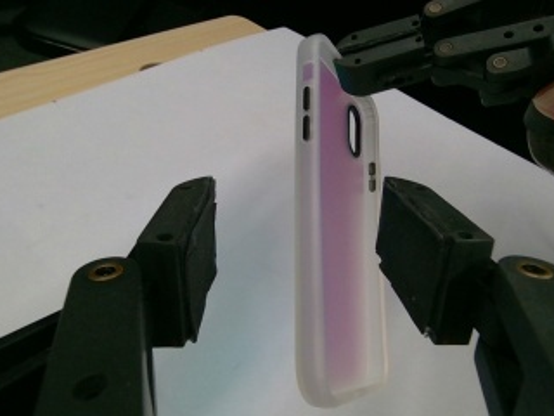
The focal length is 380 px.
Seen from the camera, the case @ column 336, row 260 lies at a depth of 151 millimeters.
Relative to the camera, the point at column 407, row 380 sits at a depth of 263 millimeters.
Looking at the point at column 345, row 49 and the point at column 199, row 238, what sits nearer the lens is the point at column 199, row 238.
The camera sees the point at column 49, row 333 at a depth of 67 millimeters.
With the point at column 433, row 243 set to zero depth, the point at column 487, row 175 sits at 384 millimeters.
The camera's distance to the point at column 331, row 177 comes out to 158 millimeters.
